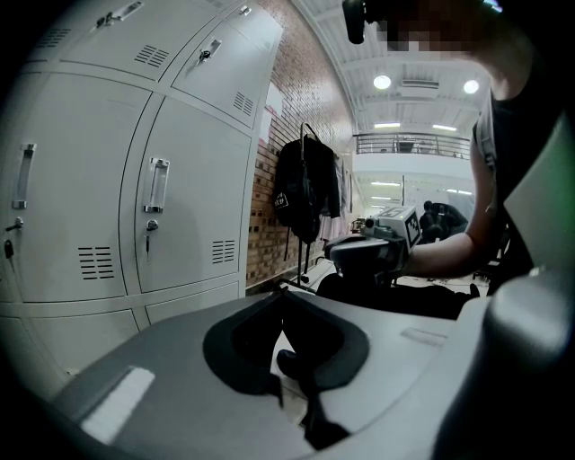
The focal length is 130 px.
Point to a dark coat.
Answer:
(331, 180)

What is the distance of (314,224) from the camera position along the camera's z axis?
91.7cm
